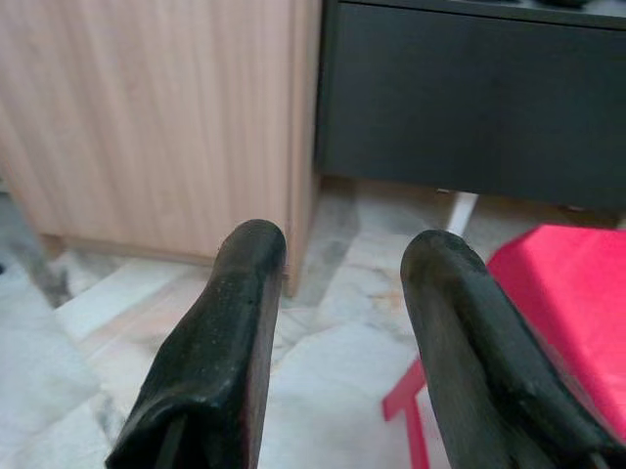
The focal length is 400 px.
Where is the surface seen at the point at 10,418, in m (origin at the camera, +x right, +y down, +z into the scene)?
(-0.496, 0.301, 0.636)

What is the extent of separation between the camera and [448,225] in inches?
39.42

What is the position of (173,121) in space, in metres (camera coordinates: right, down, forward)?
(-0.225, -0.174, 0.620)

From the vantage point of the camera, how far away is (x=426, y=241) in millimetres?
97

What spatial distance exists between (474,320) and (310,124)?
26.11 inches

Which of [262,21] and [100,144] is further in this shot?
[100,144]

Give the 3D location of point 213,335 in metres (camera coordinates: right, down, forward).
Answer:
(-0.016, 0.016, 0.060)

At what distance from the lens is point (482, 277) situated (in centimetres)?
7.7

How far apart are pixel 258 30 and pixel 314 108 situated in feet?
0.760

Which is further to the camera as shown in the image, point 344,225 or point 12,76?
point 344,225

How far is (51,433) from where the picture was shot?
0.624m

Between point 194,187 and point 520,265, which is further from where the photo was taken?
point 194,187

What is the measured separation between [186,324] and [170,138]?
2.097ft

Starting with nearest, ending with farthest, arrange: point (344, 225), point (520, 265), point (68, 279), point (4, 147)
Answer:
point (520, 265)
point (4, 147)
point (68, 279)
point (344, 225)

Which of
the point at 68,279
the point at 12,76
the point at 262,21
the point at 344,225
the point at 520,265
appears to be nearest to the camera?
the point at 520,265

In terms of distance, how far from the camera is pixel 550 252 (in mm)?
358

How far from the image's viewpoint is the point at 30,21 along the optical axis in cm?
54.8

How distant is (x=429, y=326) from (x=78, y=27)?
2.145 ft

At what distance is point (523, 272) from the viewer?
1.153 ft

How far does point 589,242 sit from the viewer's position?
14.62 inches

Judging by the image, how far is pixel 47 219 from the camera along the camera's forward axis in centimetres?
80.8

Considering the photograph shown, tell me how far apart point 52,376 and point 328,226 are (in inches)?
26.55

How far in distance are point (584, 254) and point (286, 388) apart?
20.72 inches
